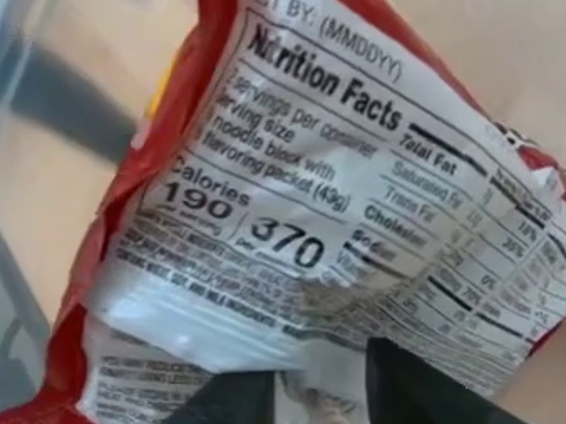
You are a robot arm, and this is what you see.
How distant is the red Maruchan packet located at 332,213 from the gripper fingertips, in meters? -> 0.036
